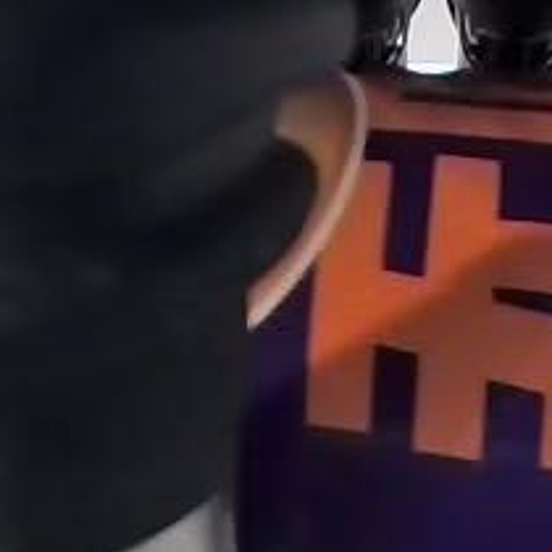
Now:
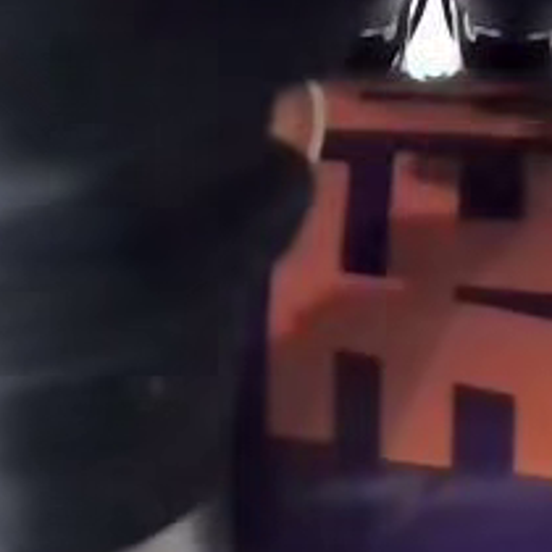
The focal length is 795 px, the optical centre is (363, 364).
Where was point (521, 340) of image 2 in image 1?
moved
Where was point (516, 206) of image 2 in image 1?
moved
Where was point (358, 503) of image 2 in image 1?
moved
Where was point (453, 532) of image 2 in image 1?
moved
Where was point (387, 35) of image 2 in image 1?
on the gripper
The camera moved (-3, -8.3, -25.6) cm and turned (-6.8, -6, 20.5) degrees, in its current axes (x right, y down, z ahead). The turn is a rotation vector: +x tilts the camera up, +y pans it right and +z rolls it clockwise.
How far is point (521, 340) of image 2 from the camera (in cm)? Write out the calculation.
Match in image 1: it moved, so can't triangulate
Depth by eye: about 7.9 cm
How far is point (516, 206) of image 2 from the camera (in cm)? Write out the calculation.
Match in image 1: it moved, so can't triangulate
Depth by eye: about 8.3 cm
